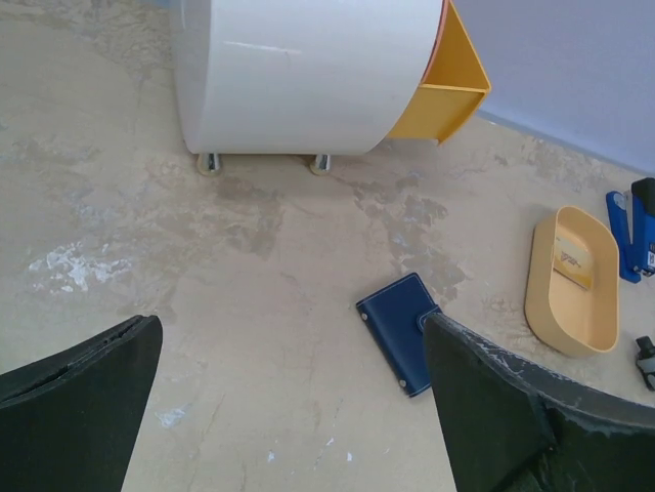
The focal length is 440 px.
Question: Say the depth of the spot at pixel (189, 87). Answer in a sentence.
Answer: The spot at pixel (189, 87) has a depth from the camera of 359mm.

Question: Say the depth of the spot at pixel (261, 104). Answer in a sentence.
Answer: The spot at pixel (261, 104) has a depth from the camera of 324mm.

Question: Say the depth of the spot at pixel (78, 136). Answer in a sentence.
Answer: The spot at pixel (78, 136) has a depth from the camera of 415mm.

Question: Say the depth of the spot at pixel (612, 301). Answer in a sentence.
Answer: The spot at pixel (612, 301) has a depth from the camera of 541mm.

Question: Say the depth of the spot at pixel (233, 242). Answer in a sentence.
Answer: The spot at pixel (233, 242) has a depth from the camera of 428mm.

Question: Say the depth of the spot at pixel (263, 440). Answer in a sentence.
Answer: The spot at pixel (263, 440) has a depth from the camera of 364mm.

